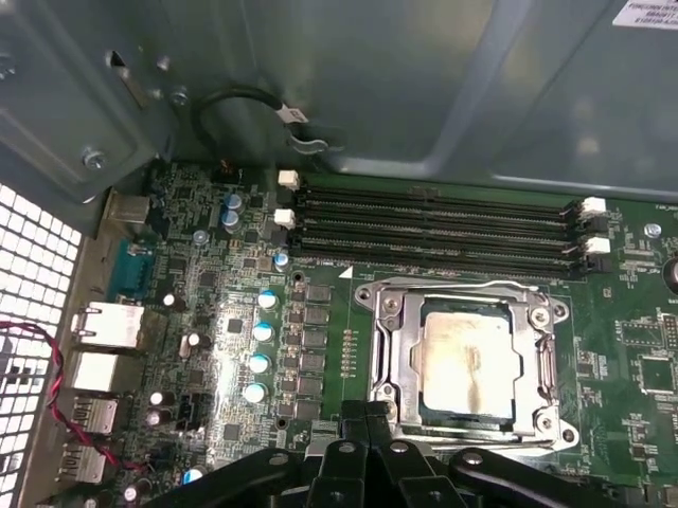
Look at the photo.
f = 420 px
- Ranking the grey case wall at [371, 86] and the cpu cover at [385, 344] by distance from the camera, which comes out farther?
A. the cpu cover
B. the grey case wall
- A
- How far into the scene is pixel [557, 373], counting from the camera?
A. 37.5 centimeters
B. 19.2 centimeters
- B
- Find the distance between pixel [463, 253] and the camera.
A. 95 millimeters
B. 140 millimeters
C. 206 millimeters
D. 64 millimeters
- C
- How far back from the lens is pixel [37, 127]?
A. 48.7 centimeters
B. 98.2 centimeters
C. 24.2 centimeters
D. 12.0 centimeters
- D
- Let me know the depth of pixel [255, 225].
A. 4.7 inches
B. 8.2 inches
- B
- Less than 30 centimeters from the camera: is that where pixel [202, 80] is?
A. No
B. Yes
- B
